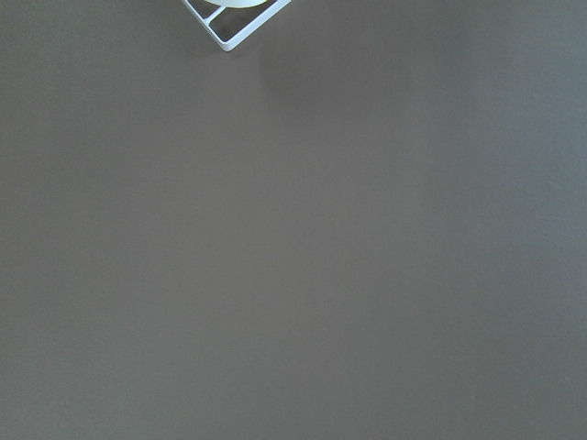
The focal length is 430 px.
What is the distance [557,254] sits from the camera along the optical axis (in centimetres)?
35.6

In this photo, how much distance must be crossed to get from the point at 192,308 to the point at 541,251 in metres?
0.294

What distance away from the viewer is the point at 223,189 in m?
0.352

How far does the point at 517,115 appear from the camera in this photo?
0.359m

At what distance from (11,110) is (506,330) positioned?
44.8 centimetres

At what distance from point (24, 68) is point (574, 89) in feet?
1.517

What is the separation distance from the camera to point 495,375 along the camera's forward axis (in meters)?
0.352

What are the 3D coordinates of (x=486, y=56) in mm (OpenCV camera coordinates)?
(163, -141, 360)

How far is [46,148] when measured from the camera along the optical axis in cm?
35.0

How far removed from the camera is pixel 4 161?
34.9 centimetres

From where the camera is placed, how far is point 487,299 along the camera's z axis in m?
0.354

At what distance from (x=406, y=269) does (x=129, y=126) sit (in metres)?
0.257

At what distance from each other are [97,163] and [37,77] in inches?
3.47

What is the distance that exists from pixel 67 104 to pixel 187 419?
10.86 inches

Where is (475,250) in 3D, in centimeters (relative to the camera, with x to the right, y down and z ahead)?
(15.1, 2.3, 35.5)

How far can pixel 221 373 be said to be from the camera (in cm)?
34.7

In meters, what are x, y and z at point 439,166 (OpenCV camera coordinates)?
(0.122, -0.047, 0.356)

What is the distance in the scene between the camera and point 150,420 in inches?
13.57
